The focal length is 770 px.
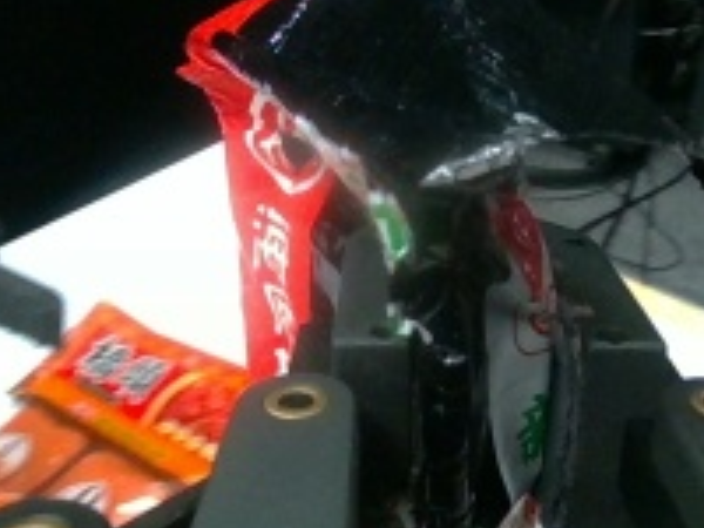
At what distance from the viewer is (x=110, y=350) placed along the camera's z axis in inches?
20.23

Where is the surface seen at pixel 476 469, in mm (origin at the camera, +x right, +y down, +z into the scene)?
(13, 22, 81)

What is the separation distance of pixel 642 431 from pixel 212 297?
0.506 m

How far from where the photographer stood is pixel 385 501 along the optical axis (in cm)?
7.9

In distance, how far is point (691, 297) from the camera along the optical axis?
142.7cm

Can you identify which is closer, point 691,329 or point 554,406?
point 554,406

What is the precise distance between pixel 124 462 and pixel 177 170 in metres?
0.358

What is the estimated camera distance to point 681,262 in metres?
1.509

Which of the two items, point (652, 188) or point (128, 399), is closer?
point (128, 399)

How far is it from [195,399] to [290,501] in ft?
1.376

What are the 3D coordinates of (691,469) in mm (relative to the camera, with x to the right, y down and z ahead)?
(28, 17, 63)

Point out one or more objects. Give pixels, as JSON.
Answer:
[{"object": "crumpled packet", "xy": [385, 58]}]

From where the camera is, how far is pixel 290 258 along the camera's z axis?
6.40 inches

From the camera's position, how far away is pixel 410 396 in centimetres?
7.6

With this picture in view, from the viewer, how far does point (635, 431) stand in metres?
0.074

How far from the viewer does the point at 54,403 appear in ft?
1.566

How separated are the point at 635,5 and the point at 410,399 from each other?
1.616m

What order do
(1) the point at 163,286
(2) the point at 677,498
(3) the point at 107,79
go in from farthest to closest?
1. (3) the point at 107,79
2. (1) the point at 163,286
3. (2) the point at 677,498
